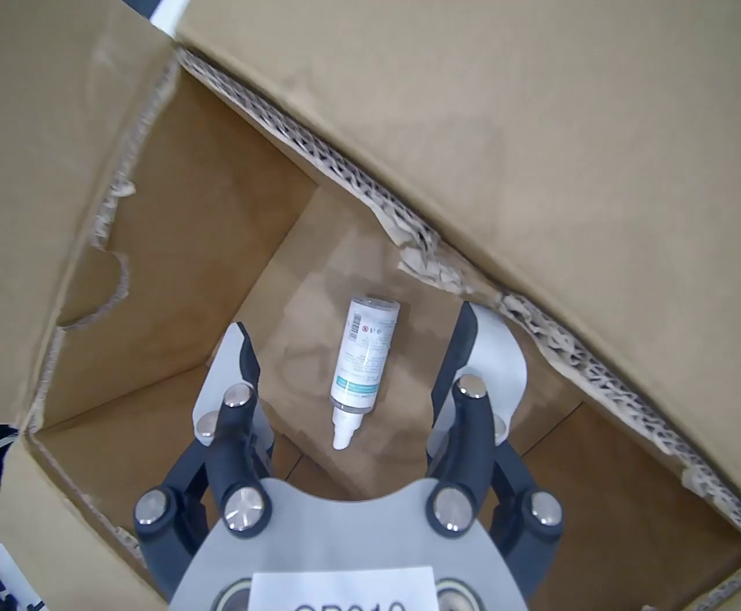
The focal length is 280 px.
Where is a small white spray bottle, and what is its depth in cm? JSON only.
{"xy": [363, 361], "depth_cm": 22.2}
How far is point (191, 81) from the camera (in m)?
0.106
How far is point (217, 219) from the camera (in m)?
0.172
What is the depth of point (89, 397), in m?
0.177
